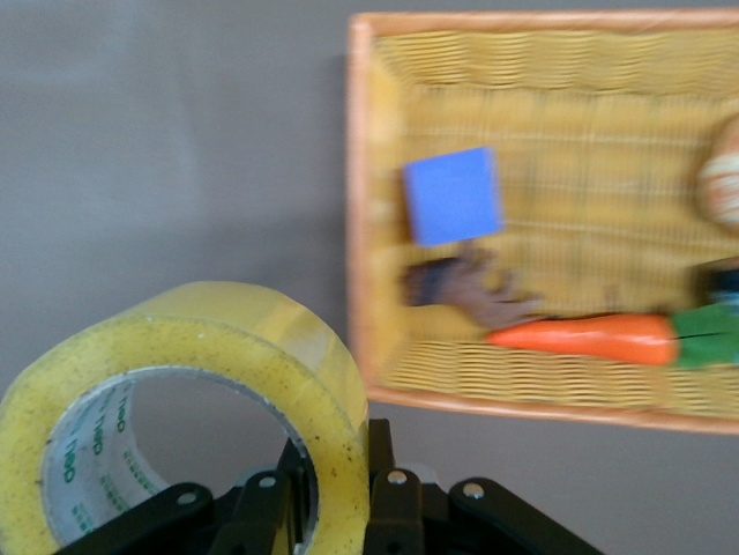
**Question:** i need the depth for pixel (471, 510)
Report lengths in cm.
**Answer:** Somewhere near 10.2 centimetres.

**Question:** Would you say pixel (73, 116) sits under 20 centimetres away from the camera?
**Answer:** No.

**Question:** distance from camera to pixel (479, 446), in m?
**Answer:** Somewhere near 0.416 metres.

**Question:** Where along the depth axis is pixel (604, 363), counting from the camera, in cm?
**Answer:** Estimated at 37.8 centimetres.

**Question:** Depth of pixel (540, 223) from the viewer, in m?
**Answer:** Maybe 0.377 metres.

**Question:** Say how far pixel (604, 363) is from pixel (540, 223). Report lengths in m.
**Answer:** Approximately 0.131 metres.

